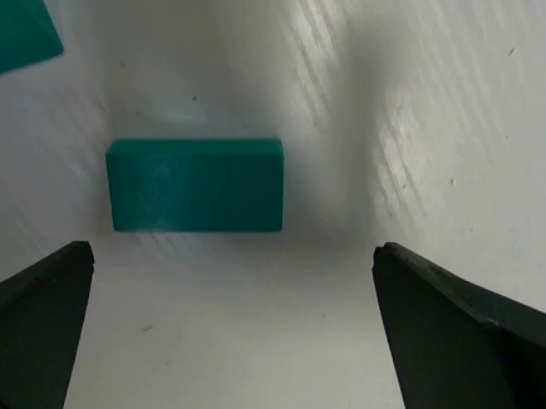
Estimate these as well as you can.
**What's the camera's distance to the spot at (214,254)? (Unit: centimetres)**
16.2 centimetres

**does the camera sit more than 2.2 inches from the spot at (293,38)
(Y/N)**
Y

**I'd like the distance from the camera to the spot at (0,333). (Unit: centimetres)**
9.0 centimetres

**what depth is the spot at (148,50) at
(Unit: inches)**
5.3 inches

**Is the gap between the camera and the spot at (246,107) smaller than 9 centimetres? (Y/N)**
N

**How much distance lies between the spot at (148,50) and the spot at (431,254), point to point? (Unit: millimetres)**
110 millimetres

